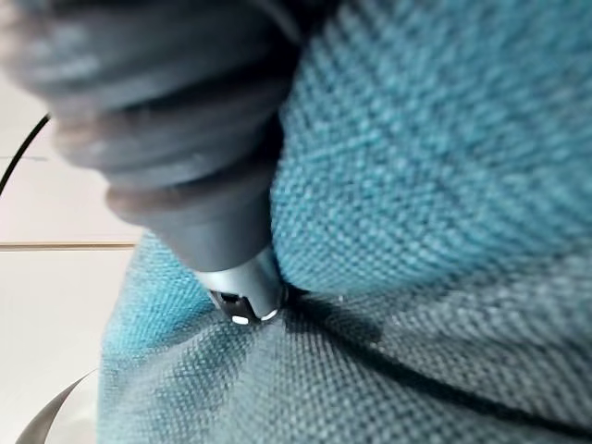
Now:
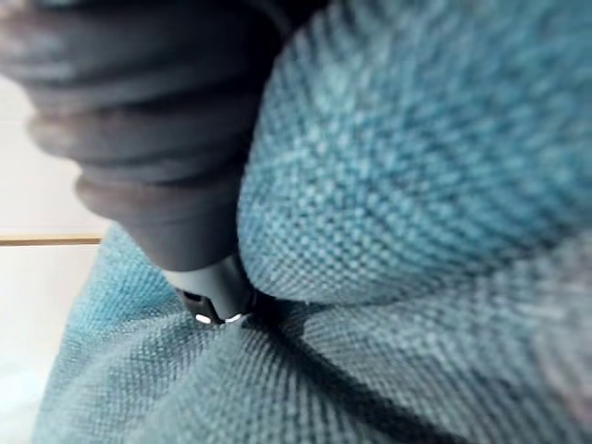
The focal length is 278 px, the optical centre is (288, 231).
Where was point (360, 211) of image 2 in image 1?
moved
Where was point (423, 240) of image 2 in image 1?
moved
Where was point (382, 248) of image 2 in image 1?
moved
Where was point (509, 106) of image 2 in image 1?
moved
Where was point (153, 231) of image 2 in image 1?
moved
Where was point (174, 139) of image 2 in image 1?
moved
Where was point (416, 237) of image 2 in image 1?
moved
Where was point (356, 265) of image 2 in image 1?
moved
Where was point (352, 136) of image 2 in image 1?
moved
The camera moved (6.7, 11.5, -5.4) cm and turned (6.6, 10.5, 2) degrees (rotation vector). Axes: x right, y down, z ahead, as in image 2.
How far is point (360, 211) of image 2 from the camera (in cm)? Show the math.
Match in image 1: it moved, so can't triangulate
Estimated depth ≈ 5.0 cm
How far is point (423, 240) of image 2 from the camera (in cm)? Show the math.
Match in image 1: it moved, so can't triangulate
Estimated depth ≈ 4.8 cm
